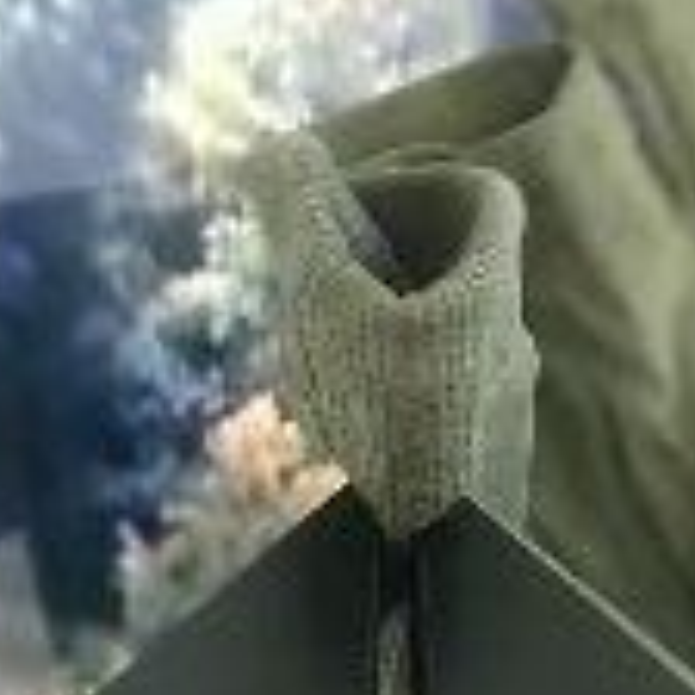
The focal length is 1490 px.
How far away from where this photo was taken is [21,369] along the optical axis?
0.941 feet

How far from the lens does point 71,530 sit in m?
0.29

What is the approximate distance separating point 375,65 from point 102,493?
105mm

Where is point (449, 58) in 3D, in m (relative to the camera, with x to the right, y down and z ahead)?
(0.022, -0.062, 0.319)

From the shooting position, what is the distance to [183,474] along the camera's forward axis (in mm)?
299

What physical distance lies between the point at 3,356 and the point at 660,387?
0.13 metres

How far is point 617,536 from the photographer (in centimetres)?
31.8

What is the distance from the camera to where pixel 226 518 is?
0.30 m

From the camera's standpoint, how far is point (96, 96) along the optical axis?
29.1 cm

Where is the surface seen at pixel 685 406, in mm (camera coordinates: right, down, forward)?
(71, 12, 313)

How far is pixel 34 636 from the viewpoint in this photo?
0.950ft

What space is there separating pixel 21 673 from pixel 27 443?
0.04 m

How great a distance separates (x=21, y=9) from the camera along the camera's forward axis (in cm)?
28.6

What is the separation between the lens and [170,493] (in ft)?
0.98

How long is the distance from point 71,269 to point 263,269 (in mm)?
39

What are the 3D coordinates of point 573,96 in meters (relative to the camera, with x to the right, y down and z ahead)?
(0.045, -0.050, 0.297)

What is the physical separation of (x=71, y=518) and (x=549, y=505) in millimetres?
100

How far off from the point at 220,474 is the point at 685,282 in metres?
0.11
